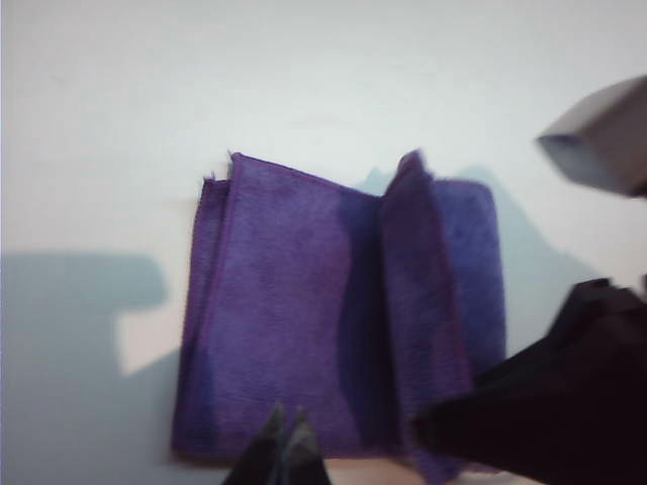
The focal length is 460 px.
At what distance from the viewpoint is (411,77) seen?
313 millimetres

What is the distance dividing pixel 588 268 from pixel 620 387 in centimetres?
22.2

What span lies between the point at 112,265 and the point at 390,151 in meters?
0.175

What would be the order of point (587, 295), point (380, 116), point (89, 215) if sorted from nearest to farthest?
point (587, 295) < point (89, 215) < point (380, 116)

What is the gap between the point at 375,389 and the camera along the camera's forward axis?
24.2 centimetres

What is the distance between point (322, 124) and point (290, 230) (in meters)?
0.075

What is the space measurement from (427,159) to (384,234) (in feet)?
0.320

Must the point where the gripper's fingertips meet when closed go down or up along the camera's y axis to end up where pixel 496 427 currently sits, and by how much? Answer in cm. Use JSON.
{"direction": "down", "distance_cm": 2.5}

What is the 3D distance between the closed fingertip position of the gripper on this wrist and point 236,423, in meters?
0.131

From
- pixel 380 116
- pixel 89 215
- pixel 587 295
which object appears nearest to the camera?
pixel 587 295

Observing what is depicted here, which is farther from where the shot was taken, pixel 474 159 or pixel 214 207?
pixel 474 159

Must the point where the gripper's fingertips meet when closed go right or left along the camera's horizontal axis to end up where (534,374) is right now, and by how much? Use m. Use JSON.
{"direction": "right", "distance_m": 0.077}

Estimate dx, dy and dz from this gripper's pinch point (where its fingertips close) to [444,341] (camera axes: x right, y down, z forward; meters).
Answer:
(0.054, 0.001, 0.087)

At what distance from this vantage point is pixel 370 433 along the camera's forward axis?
23.5cm

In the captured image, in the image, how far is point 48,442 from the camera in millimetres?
195

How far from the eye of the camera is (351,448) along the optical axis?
0.229m

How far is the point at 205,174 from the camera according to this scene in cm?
24.7

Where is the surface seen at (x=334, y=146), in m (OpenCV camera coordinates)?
(0.001, -0.060, 0.279)

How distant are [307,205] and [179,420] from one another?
12.4 centimetres

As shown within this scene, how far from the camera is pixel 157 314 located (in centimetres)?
22.2

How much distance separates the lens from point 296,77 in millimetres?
280

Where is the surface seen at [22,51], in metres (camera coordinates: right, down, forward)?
(-0.153, -0.095, 0.227)

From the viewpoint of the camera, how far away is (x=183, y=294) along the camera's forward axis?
229 millimetres

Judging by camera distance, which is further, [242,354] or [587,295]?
[242,354]

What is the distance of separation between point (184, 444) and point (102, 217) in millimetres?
113

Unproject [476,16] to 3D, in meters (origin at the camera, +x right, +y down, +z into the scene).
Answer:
(0.109, -0.172, 0.348)

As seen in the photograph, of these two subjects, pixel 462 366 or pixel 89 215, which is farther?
pixel 89 215
